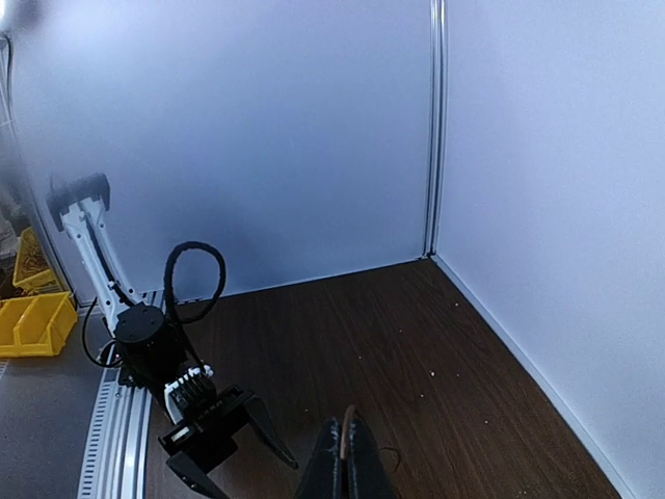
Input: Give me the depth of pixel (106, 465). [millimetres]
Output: Pixel (106, 465) sits about 426 mm away.
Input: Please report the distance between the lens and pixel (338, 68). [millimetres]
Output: Estimated at 699 mm.
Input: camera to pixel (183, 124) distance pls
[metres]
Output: Depth: 0.672 m.
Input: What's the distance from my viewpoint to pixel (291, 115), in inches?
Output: Somewhere near 28.6 in.
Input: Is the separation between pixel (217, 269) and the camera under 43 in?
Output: yes
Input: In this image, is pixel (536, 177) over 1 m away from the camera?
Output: no
